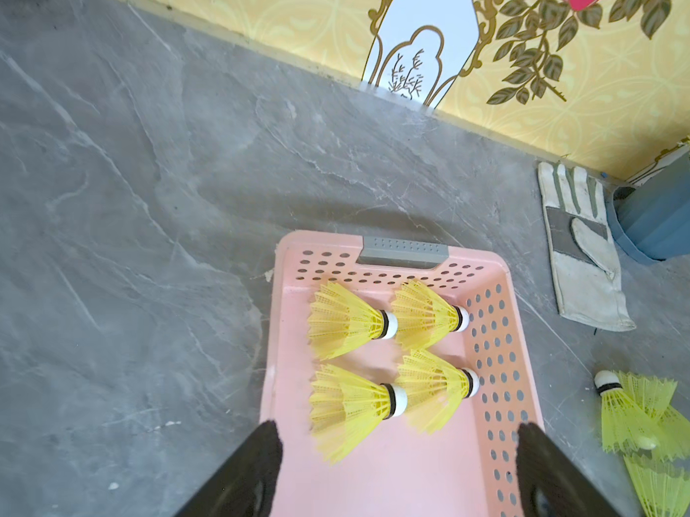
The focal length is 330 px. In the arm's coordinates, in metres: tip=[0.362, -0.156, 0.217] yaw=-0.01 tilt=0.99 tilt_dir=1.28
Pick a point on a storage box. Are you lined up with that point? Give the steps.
Storage box: pixel (378, 480)
Spot straight below the gripper: (293, 434)
Error right in the picture: about 0.074 m
Error up in the picture: about -0.033 m
Picture right, in the arm's axes = (cos(yaw), sin(yaw)) = (cos(-0.01), sin(-0.01)) = (1.000, -0.010)
Picture up, in the arm's axes = (-sin(yaw), cos(yaw)) = (0.010, 1.000)
Move = error right * picture right + error up * picture up = 0.074 * (1.000, -0.010) + (-0.033) * (0.010, 1.000) = (0.074, -0.034) m
Target = tip + move = (0.362, -0.156) + (0.074, -0.034) = (0.436, -0.190) m
Distance to move = sqrt(0.074^2 + (-0.034)^2) = 0.081 m
Lined up (within 0.02 m)? 0.081 >= 0.02, so no
